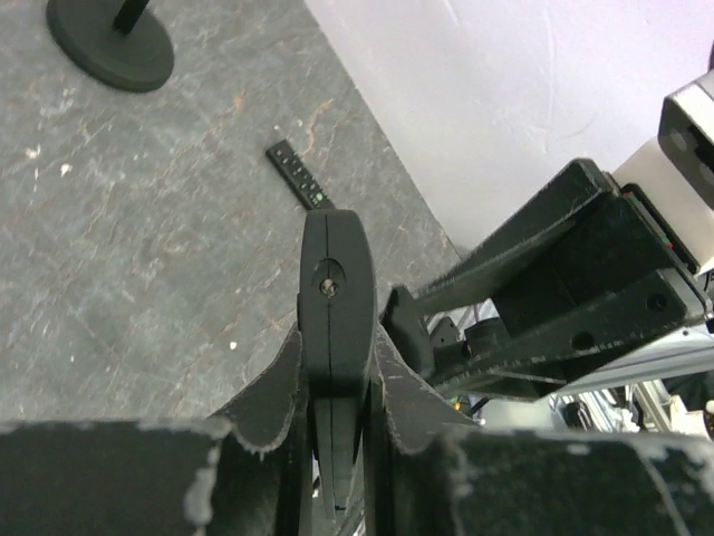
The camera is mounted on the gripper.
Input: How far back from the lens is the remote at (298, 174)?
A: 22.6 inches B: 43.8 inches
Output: A
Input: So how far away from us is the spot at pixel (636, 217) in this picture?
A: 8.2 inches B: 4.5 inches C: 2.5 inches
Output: A
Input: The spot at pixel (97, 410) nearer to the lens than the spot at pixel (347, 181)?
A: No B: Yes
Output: B
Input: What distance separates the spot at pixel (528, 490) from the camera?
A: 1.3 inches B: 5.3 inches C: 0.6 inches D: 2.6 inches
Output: A
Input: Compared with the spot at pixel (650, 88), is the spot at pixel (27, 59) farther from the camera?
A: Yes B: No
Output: B
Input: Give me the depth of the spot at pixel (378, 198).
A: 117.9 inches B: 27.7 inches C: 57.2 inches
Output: B
